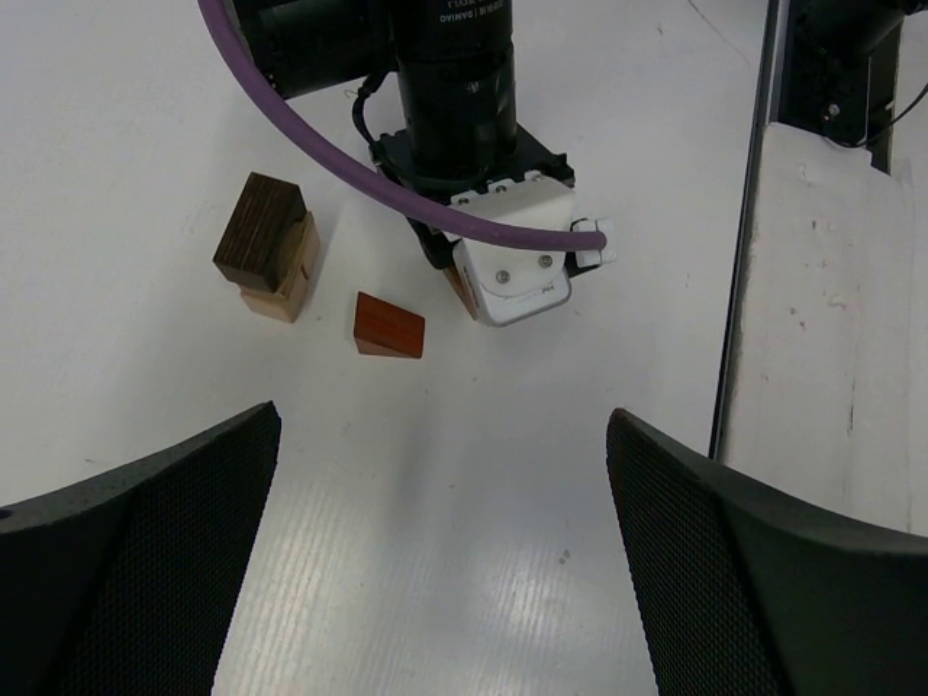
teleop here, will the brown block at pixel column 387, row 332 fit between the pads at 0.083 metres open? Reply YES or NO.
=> YES
